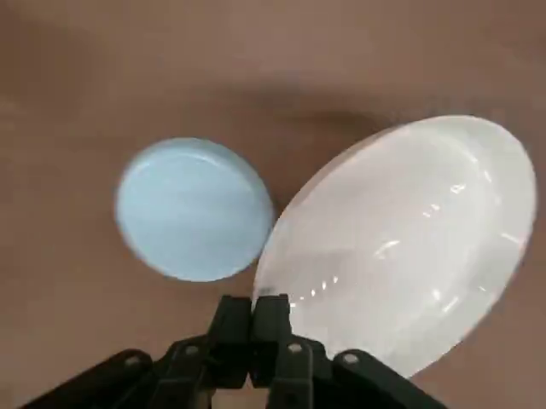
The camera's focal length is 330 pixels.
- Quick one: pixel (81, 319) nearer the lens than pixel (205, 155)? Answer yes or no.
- no
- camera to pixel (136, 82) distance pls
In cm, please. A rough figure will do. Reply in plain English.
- Approximately 33 cm.
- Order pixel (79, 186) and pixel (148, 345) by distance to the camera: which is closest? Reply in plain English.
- That would be pixel (79, 186).
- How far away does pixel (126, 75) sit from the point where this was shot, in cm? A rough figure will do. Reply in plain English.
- Looks like 33 cm.
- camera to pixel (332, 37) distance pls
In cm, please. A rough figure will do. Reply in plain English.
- Roughly 31 cm from the viewpoint.
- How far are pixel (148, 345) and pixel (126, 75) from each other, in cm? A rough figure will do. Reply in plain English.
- About 37 cm, straight-line.
